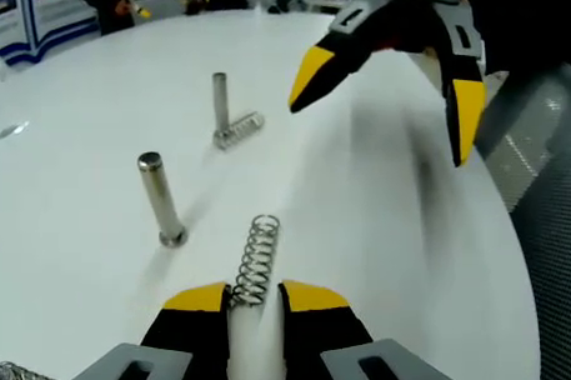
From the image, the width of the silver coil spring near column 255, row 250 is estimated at 2 centimetres.
